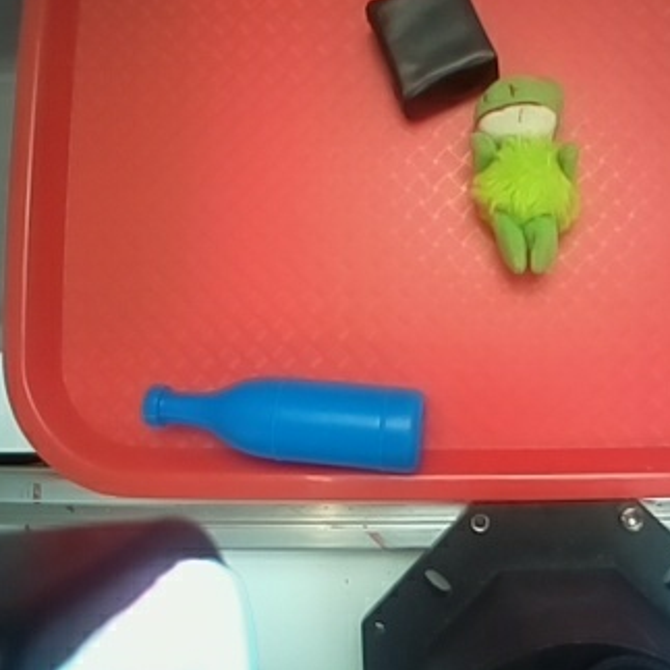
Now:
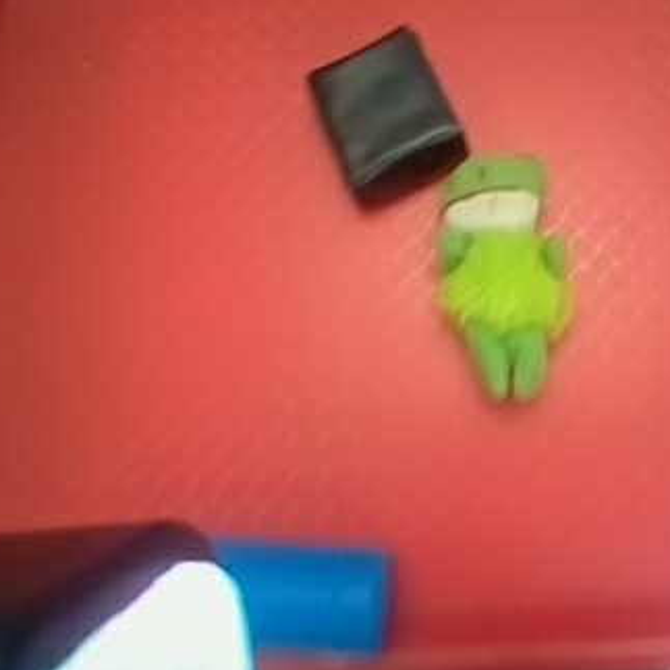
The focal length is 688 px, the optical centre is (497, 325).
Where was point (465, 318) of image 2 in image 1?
[494, 206]
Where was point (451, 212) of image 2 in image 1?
[485, 121]
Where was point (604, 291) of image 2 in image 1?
[604, 197]
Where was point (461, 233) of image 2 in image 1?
[493, 138]
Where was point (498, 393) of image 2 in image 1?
[518, 268]
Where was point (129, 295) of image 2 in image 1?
[207, 183]
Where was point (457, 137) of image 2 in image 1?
[492, 61]
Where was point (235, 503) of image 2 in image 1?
[294, 357]
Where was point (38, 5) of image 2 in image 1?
out of view
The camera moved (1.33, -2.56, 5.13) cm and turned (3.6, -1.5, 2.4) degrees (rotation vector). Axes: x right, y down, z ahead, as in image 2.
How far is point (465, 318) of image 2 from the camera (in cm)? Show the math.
Same point in image 1: (494, 206)
Lens distortion: small
Corrected for the turn = (494, 206) rotated by (-3.6, 1.5, -2.4) degrees = (508, 250)
Shift in y = 250 - 318 = -68 px
Pixels from centre = 250 - 325 = -75 px
Depth = (focal length * move down - pixels from centre * move ahead) / shift = (688 * (-2.56) - (-75) * 5.13) / (-68) = (-1761.28 - (-384.75)) / (-68) = -1376.53 / (-68) = 20.2 cm
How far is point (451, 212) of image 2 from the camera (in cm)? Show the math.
Same point in image 1: (485, 121)
Lens distortion: small
Corrected for the turn = (485, 121) rotated by (-3.6, 1.5, -2.4) degrees = (496, 168)
Shift in x = 496 - 451 = 45 px
Pixels from centre = 496 - 497 = -1 px
Depth = (focal length * move right - pixels from centre * move ahead) / shift = (688 * 1.33 - (-1) * 5.13) / 45 = (915.04 - (-5.13)) / 45 = 920.17 / 45 = 20.4 cm
